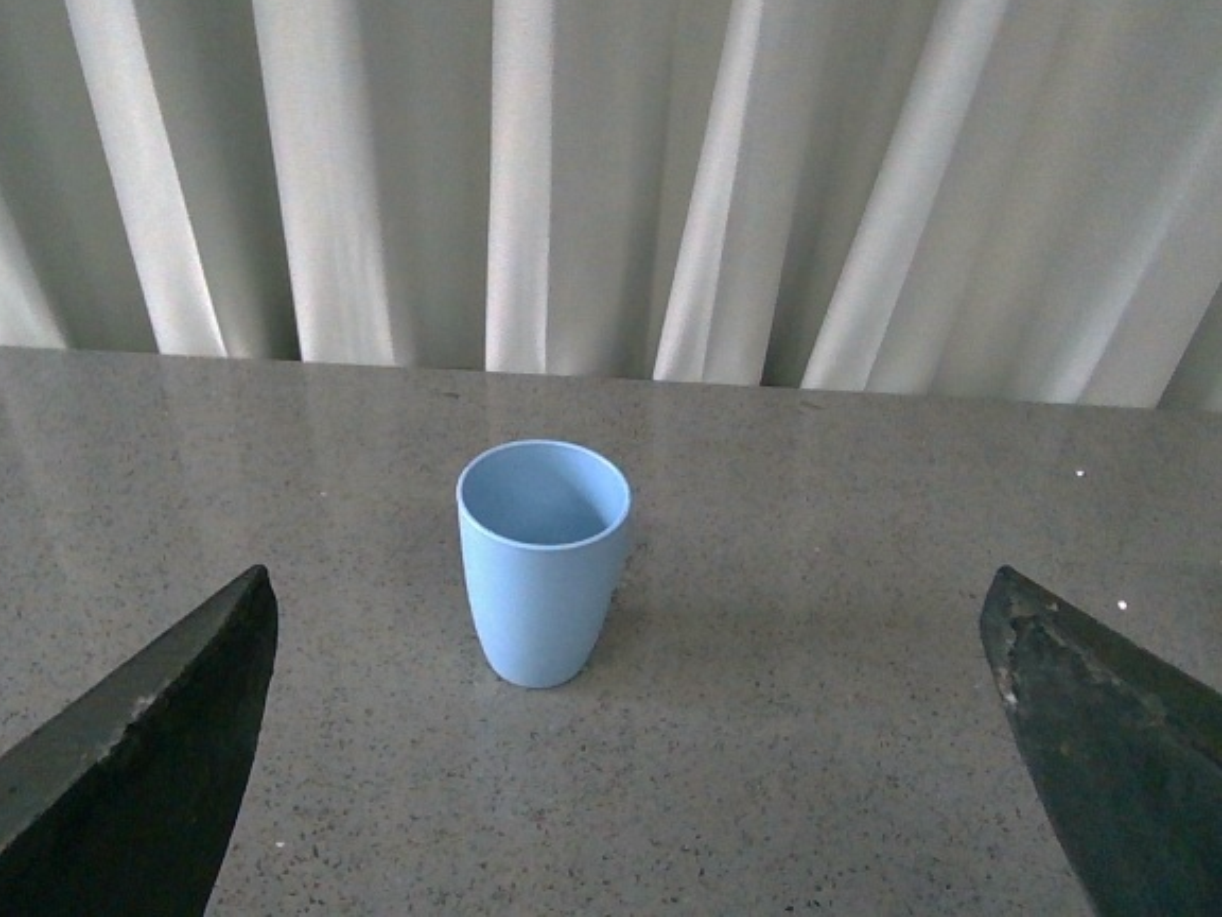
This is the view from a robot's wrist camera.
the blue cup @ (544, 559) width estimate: 7.0 centimetres
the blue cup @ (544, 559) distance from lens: 34.9 centimetres
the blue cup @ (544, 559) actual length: 12.0 centimetres
